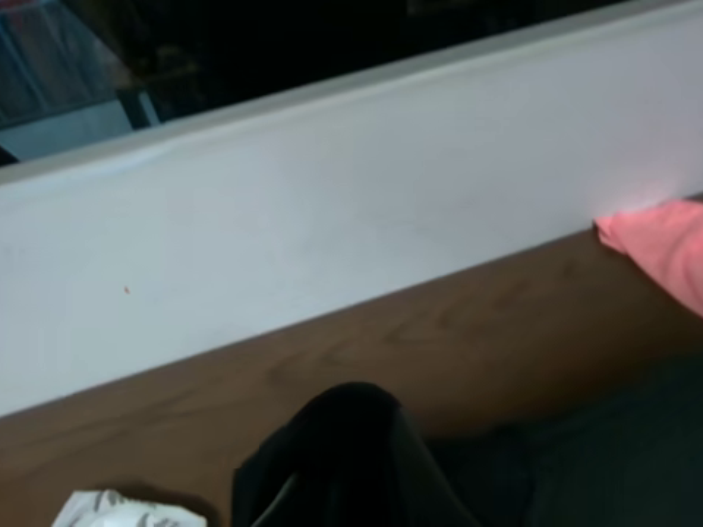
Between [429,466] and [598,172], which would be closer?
[429,466]

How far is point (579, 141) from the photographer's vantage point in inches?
30.69

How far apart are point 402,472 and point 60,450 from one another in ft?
2.732

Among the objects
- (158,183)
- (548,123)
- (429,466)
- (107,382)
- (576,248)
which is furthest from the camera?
(576,248)

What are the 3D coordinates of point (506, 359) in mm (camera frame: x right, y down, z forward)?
(231, 144, 708)

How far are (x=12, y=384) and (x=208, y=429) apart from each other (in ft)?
1.128

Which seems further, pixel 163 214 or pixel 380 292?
pixel 380 292

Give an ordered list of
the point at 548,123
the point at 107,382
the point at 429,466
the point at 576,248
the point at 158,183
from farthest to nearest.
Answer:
1. the point at 576,248
2. the point at 107,382
3. the point at 548,123
4. the point at 158,183
5. the point at 429,466

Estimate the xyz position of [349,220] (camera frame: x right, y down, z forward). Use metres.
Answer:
(-0.004, -0.068, 0.751)

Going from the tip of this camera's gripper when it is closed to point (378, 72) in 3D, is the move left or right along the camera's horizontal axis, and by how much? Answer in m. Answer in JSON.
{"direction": "right", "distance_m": 0.037}

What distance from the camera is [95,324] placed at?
2.426 ft

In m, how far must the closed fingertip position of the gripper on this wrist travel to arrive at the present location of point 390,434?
0.018

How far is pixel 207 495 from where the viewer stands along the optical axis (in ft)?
2.047

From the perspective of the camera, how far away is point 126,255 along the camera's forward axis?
2.251ft

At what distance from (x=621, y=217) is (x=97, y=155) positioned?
0.884m

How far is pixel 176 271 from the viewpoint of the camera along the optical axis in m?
0.723

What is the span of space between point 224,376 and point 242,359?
41 mm

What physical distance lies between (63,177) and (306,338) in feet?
1.403

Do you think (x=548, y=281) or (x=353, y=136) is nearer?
(x=353, y=136)

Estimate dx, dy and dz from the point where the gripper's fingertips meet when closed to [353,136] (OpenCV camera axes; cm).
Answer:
(0.3, -21.3, 57.8)

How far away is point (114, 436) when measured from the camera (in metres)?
0.721

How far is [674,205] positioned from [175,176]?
891 millimetres

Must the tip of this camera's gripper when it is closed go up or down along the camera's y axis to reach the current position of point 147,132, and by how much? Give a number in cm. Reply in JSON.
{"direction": "up", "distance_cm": 20.6}

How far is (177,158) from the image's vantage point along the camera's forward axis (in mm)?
627

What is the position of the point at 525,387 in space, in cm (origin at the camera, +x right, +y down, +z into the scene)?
(24.5, 17.5, 66.8)

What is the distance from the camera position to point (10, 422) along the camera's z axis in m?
0.777

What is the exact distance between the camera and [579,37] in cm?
67.7
